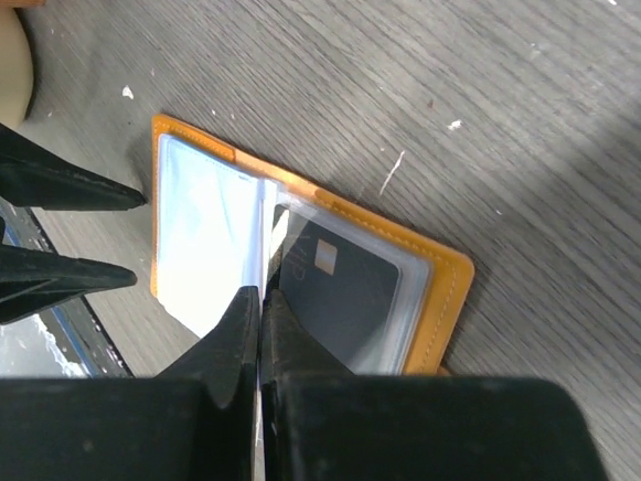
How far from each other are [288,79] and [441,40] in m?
0.056

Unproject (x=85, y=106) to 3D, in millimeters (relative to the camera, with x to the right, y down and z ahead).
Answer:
(-136, -78, 263)

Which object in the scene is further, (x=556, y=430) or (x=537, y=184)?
(x=537, y=184)

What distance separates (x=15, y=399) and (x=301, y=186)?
0.144 m

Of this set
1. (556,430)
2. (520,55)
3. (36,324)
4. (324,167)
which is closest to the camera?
(556,430)

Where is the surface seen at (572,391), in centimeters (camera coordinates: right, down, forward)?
(6.7, 4.1, 13.6)

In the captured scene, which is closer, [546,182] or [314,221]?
[546,182]

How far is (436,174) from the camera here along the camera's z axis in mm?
142

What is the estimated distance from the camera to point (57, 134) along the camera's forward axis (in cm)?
29.9

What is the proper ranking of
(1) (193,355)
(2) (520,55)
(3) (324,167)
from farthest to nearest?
(3) (324,167) > (2) (520,55) > (1) (193,355)

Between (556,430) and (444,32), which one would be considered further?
(444,32)

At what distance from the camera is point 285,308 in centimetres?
12.3

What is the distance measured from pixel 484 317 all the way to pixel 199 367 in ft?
0.308

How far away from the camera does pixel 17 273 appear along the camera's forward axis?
19.0 cm

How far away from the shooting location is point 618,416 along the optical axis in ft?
0.428

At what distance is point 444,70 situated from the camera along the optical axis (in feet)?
0.429

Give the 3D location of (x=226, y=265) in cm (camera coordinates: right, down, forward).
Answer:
(-4.1, 1.1, 20.5)

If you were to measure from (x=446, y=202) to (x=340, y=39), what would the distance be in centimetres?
5.9

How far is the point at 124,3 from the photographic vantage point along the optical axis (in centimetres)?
21.1

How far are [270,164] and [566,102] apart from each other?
97mm

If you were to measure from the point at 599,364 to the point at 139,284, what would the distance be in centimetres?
24.0

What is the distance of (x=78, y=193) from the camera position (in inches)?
9.09

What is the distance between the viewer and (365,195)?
0.523ft
